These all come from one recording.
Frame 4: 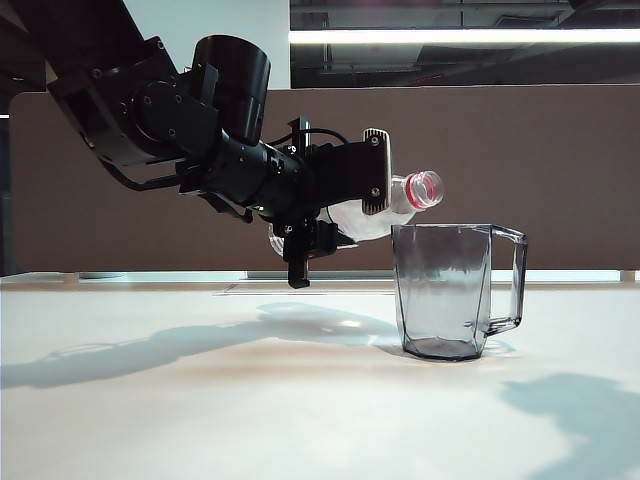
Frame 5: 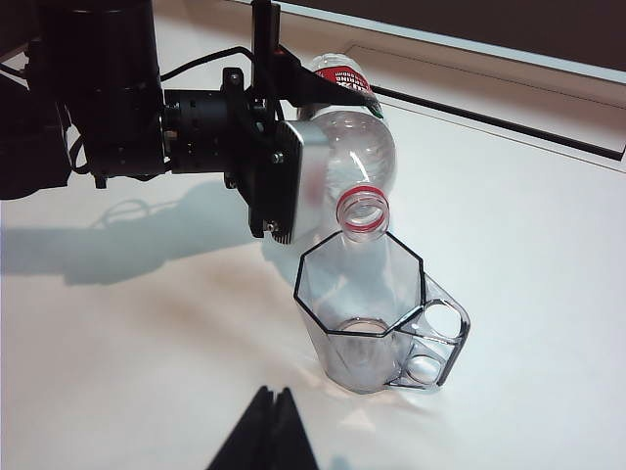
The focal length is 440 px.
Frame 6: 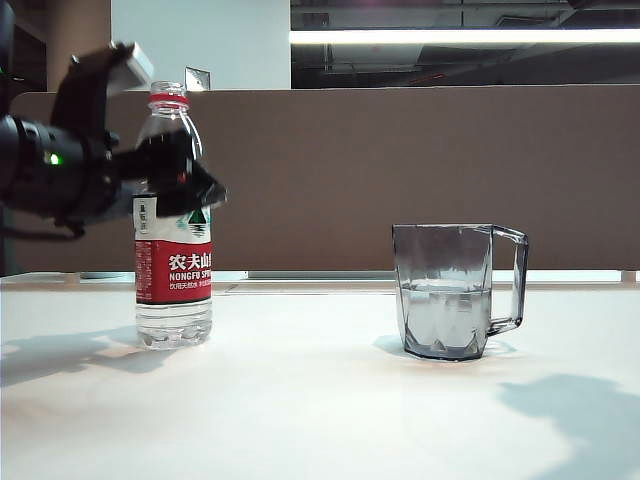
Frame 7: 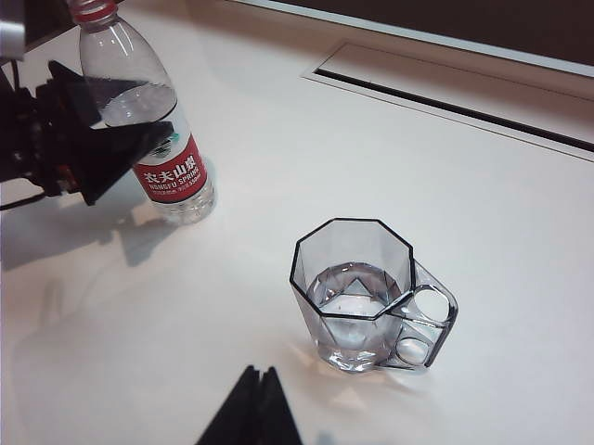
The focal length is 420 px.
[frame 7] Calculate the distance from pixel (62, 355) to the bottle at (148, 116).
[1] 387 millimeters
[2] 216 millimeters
2
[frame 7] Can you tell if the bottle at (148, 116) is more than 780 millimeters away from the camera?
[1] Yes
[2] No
2
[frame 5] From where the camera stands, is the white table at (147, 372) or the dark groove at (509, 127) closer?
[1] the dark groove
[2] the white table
2
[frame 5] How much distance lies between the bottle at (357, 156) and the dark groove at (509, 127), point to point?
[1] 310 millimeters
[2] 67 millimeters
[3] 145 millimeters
1
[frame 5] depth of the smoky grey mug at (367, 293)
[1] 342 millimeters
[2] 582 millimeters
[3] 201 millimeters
1
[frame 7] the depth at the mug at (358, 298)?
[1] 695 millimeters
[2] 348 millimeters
2
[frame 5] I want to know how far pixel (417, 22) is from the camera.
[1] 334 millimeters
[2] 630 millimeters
2
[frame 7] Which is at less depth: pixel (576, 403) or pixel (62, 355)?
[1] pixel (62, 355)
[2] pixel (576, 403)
2
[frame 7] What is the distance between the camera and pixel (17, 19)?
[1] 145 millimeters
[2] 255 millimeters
2
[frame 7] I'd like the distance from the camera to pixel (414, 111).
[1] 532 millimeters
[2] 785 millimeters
1
